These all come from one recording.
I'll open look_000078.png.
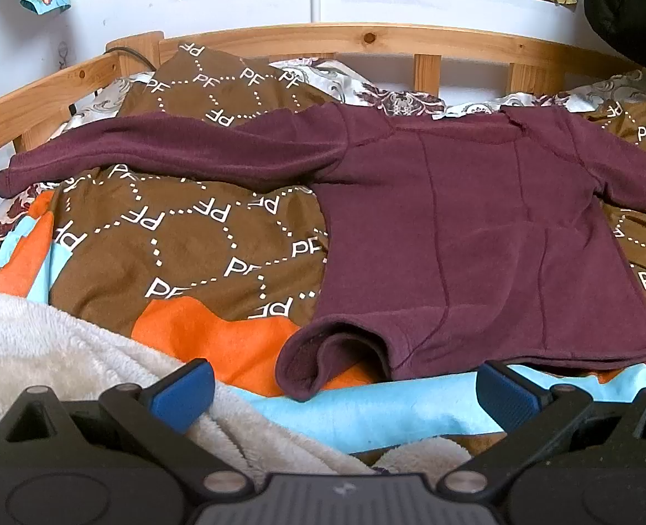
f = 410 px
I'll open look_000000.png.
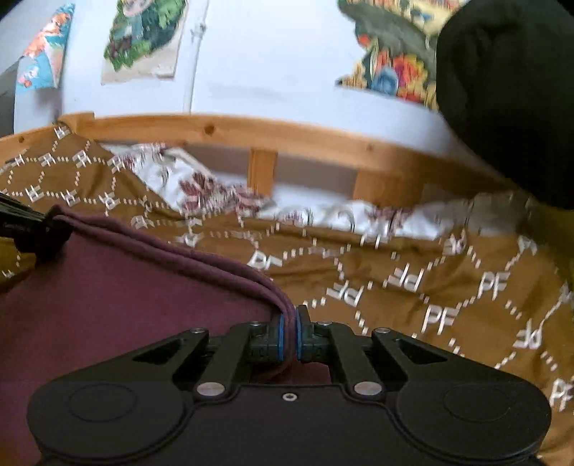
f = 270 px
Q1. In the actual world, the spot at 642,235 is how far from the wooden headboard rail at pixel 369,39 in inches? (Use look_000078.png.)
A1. 20.9

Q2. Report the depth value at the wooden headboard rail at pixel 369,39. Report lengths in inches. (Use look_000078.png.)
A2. 25.0

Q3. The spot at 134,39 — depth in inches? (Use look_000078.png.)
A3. 23.8

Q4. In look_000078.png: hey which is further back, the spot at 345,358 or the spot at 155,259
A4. spot at 155,259

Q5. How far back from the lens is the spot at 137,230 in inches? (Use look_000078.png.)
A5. 12.3

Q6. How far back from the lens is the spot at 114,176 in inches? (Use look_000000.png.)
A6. 14.8

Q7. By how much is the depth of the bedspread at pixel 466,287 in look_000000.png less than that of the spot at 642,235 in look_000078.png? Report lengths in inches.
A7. 6.4

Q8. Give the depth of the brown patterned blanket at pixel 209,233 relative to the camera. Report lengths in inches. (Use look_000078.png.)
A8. 14.1

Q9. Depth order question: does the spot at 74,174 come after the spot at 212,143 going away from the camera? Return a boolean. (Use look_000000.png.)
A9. false

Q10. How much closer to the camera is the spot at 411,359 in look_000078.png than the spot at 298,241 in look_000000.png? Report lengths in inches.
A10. 2.8

